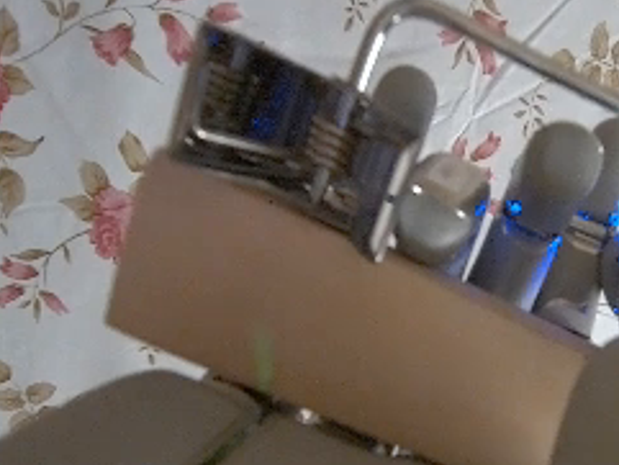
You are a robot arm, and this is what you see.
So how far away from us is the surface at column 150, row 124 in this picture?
44 cm.
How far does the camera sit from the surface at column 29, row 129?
44 cm.
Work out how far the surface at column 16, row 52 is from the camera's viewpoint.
43 cm.
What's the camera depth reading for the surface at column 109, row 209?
45 cm.
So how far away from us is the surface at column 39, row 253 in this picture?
46 cm.
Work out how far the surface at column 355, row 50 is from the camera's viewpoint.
42 cm.
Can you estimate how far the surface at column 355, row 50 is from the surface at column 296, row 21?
4 cm.
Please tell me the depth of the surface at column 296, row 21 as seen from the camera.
42 cm.
